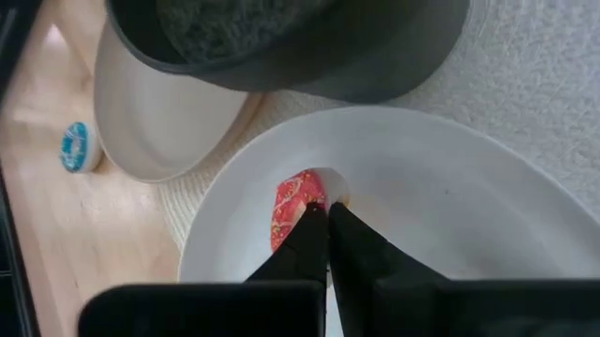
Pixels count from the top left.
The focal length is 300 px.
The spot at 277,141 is 1.9 cm above the table.
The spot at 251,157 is 2.0 cm above the table.
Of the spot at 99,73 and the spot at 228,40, the spot at 99,73 is lower.
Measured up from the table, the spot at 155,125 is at 0.0 cm.
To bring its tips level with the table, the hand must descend 4.1 cm.
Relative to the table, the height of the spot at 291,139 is 1.7 cm.
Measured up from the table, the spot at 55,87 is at 0.0 cm.
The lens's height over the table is 14.0 cm.
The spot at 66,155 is 1.7 cm above the table.
